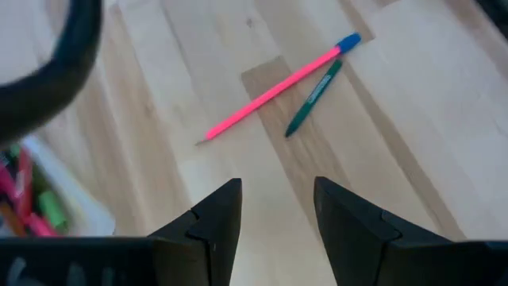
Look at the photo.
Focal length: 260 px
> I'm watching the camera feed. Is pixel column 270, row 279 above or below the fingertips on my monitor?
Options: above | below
below
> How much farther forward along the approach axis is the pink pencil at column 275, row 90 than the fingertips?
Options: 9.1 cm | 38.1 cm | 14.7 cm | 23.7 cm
14.7 cm
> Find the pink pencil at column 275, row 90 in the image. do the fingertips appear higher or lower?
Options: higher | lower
lower
